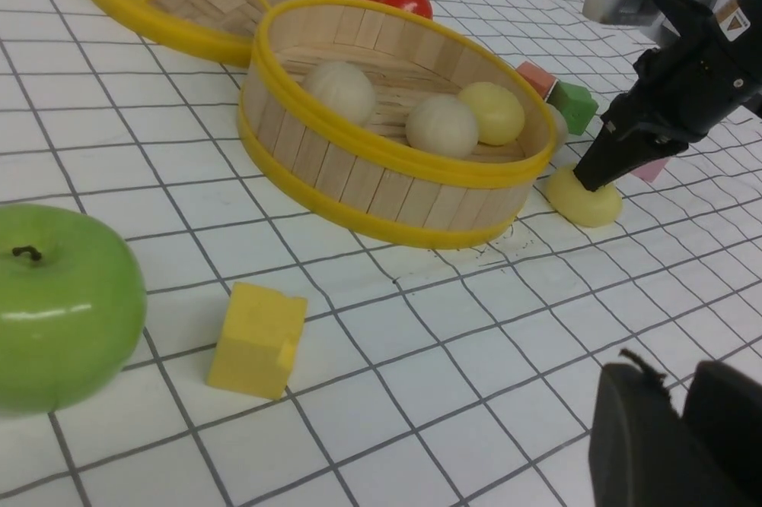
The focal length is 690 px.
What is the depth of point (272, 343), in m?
0.294
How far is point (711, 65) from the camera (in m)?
0.428
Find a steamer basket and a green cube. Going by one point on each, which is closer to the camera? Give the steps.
Steamer basket: pixel (396, 160), depth ≈ 39.3 cm
Green cube: pixel (572, 105), depth ≈ 62.0 cm
Depths: 39.3 < 62.0
Closer to the camera: steamer basket
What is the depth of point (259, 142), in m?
0.437
